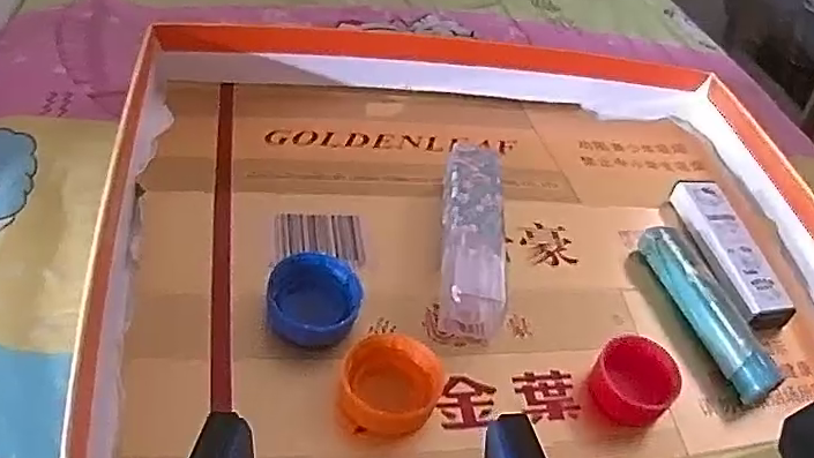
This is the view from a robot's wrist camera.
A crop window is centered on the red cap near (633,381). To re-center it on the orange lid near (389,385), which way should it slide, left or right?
Left.
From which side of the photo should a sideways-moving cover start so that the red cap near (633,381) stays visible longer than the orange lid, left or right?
Left.
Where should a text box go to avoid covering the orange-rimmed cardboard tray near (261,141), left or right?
Right.
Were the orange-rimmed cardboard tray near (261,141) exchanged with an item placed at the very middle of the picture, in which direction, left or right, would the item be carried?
Left.
